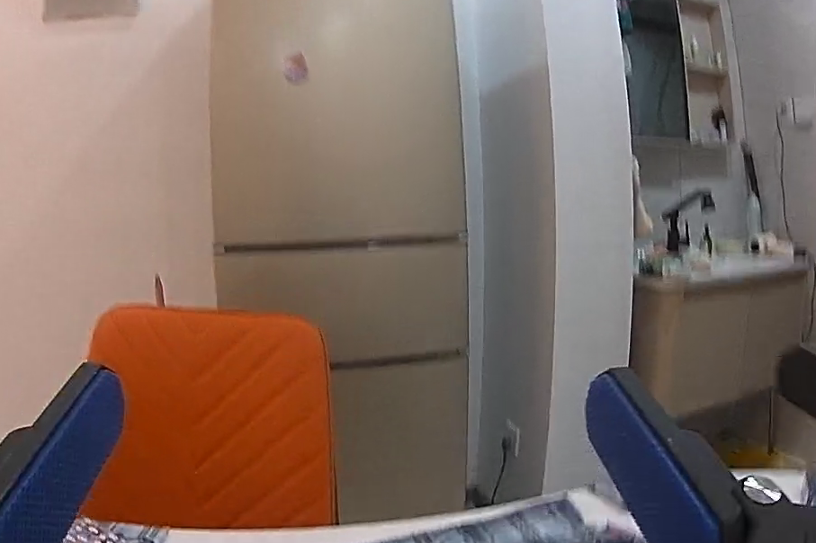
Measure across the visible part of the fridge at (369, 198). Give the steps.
Physical size ≈ 51.6 cm
Edge pixels: (213, 204), (466, 195)
Size in pixels = √((466 − 213)² + (204 − 195)²) = 253 px
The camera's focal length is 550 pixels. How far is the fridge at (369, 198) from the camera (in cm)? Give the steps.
Depth = focal length × physical size / size in pixels = 550 × 51.6 / 253 = 112.2 cm
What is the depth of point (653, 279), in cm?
130.4
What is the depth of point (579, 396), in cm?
125.8
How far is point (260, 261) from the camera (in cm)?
107.2
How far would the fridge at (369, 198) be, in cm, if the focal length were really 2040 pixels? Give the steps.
Depth = focal length × physical size / size in pixels = 2040 × 51.6 / 253 = 416.1 cm
